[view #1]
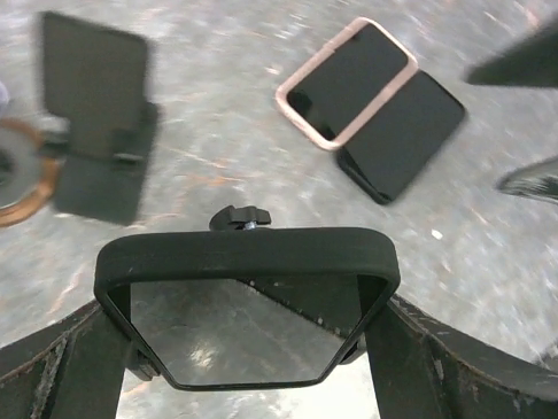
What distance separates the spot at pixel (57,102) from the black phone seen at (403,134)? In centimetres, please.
31.5
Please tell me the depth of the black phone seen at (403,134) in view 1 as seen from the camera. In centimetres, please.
45.6
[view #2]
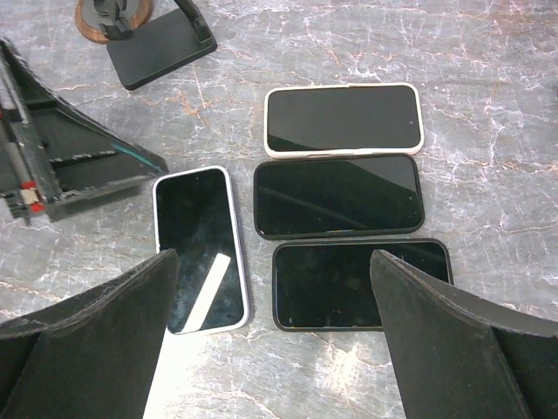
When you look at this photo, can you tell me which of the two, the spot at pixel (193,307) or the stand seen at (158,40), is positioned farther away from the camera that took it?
stand seen at (158,40)
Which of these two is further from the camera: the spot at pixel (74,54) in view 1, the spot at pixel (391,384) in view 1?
spot at pixel (74,54) in view 1
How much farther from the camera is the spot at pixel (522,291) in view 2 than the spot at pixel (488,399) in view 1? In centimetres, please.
21.7
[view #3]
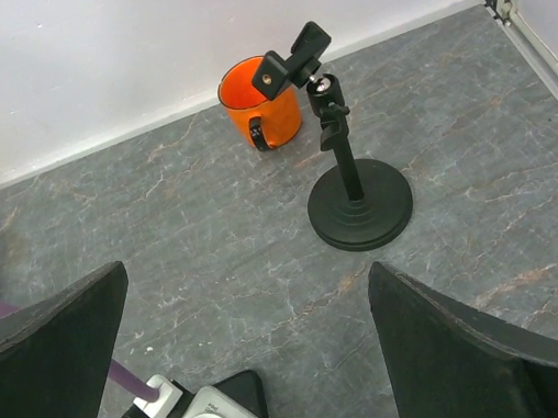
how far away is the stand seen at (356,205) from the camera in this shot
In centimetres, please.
46.4
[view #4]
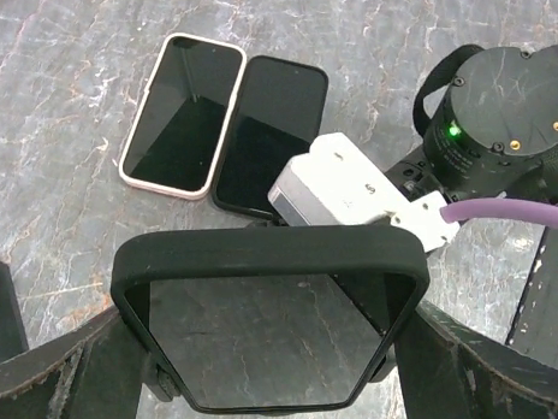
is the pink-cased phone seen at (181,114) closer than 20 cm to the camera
No
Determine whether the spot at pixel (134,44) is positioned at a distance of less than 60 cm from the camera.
Yes
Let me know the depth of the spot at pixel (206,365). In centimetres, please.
14.6
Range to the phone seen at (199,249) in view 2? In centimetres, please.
30.8
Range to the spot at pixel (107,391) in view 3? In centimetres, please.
46.2
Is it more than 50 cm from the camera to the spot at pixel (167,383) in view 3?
No
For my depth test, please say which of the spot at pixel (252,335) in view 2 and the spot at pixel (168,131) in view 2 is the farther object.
spot at pixel (168,131) in view 2
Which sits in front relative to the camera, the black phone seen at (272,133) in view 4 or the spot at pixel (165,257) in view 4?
spot at pixel (165,257) in view 4
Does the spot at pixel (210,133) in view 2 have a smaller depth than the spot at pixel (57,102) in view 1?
No
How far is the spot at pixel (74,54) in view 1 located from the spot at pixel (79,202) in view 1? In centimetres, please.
13.0
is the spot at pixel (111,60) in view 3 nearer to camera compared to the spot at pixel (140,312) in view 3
No
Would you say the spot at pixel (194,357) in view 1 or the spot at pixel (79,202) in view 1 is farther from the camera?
spot at pixel (79,202) in view 1
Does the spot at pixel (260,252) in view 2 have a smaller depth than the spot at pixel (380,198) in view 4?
No
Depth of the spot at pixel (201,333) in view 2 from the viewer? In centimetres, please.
29.1
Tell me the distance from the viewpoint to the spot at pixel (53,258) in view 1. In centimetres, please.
34.6
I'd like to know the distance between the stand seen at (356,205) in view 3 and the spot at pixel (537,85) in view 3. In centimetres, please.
24.7
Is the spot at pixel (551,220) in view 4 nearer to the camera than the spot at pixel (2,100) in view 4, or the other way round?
spot at pixel (551,220) in view 4
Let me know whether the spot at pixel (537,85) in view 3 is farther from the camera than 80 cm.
No
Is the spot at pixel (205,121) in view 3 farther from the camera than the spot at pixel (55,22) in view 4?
Yes
